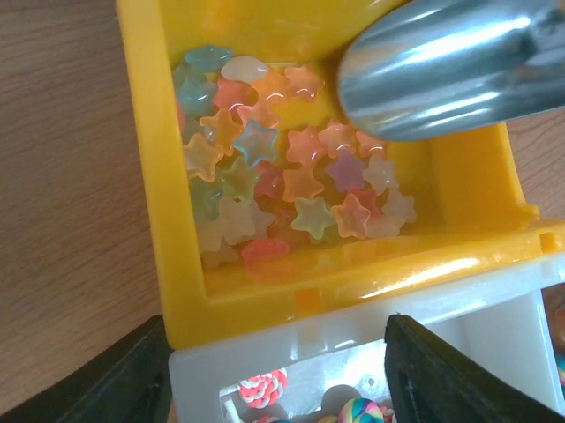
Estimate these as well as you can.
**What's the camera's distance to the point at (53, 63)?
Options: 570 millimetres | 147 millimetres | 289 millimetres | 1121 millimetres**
147 millimetres

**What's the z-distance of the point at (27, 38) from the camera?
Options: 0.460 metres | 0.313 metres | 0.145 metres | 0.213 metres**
0.145 metres

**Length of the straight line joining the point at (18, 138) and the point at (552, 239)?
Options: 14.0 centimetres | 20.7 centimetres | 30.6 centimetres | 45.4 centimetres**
20.7 centimetres

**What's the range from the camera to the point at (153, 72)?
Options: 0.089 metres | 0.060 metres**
0.089 metres

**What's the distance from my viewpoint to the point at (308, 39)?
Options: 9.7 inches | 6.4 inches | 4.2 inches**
6.4 inches

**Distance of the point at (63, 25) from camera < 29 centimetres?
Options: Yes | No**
Yes

